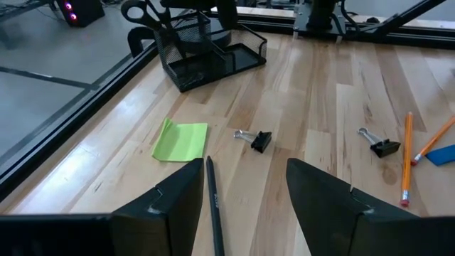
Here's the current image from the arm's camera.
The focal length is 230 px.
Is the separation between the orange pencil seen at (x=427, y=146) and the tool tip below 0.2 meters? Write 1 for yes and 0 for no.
0
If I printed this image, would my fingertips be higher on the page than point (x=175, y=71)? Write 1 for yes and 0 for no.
0.
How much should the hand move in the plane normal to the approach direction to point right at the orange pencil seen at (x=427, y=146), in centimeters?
You'd move 27.6 centimeters to the right and 7.9 centimeters down.
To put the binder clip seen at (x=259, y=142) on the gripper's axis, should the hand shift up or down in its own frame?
For pointing at the binder clip seen at (x=259, y=142), the required vertical shift in the tool frame is down.
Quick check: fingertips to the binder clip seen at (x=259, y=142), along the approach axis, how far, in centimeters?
That'd be 21.7 centimeters.
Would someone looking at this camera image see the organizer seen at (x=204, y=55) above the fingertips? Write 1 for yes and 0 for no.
1.
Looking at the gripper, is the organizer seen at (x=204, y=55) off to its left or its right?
My answer: left.
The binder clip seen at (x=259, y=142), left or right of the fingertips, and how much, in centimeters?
Around 3.5 centimeters to the right.
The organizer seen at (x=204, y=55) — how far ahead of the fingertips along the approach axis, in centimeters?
About 42.0 centimeters along the axis.
